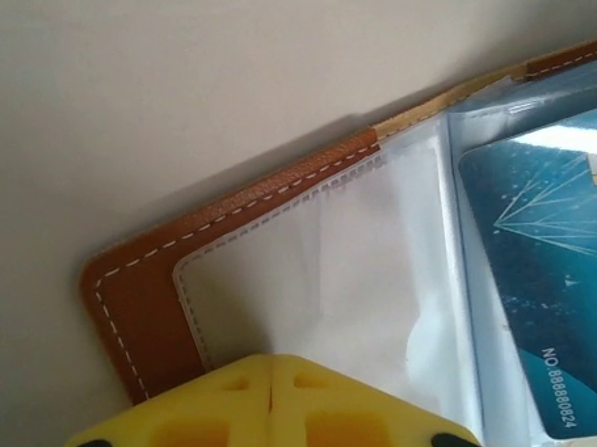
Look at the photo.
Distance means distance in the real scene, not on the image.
Point (341, 328) is how far from point (177, 1)? Reply in plain English. -> Estimated: 0.068 metres.
What's the distance to point (177, 1) from the camera position? Reply in plain English. -> 0.074 metres, roughly.
How far does the camera sit from point (373, 186)? Reply in plain English. -> Close to 0.100 metres.
Report the depth value at point (211, 66). Reply in plain English. -> Point (211, 66) sits about 0.079 metres away.
What's the distance from my viewpoint to point (40, 253)? Reply in plain English. -> About 0.072 metres from the camera.
Give the depth of point (382, 410) relative to the camera. Reply in plain English. -> Its depth is about 0.072 metres.
Not the pixel distance, the real one: how far is point (373, 186) from point (382, 410)? Reply in plain English. -> roughly 0.043 metres
Give me the depth of point (528, 101). Reply in plain English. -> That's 0.100 metres.
